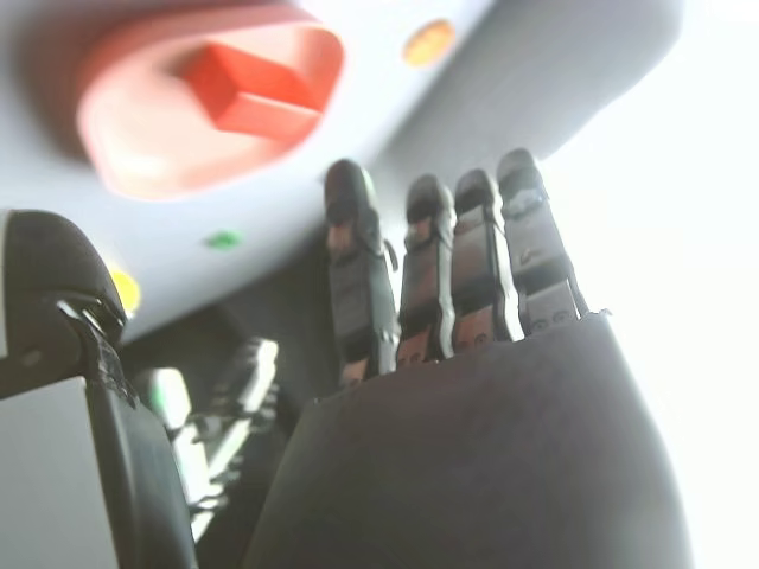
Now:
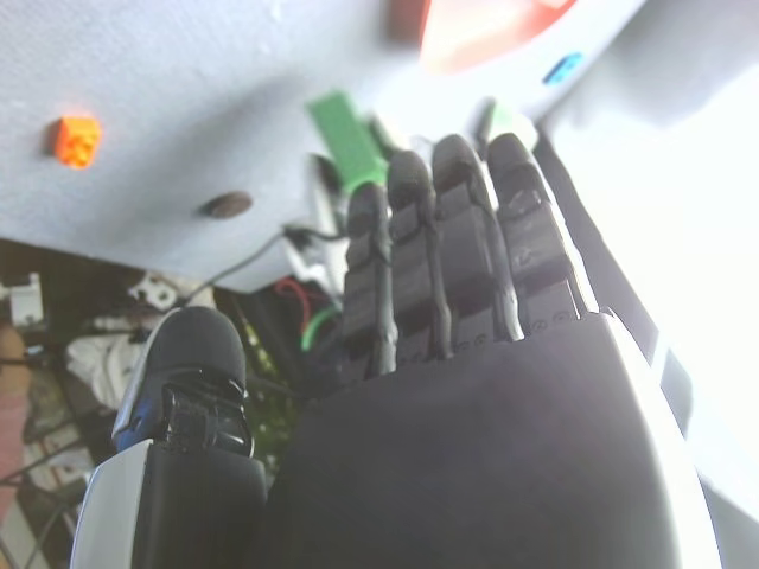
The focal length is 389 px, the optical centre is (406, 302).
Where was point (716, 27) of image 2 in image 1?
[465, 154]
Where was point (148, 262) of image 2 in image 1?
out of view
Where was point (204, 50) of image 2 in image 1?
out of view
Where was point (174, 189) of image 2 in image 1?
out of view
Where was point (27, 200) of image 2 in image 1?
out of view
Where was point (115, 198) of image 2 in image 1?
out of view
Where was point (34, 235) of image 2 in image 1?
out of view
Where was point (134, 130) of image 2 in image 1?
out of view
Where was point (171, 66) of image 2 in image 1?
out of view
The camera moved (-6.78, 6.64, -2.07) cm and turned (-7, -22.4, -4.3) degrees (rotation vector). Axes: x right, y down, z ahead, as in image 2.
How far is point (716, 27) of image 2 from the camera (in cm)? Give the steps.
Same point in image 1: (465, 154)
Lens distortion: too large to triangulate
Depth by eye ~ 36.0 cm
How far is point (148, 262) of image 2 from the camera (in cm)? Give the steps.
Same point in image 1: out of view, so can't triangulate
Depth by eye ~ 44.0 cm
